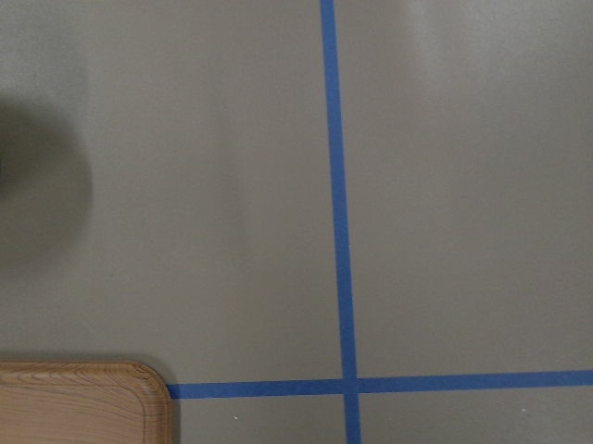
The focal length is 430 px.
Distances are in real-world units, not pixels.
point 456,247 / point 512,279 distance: 4.3 cm.
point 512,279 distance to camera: 29.1 cm.
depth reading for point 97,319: 30.1 cm.
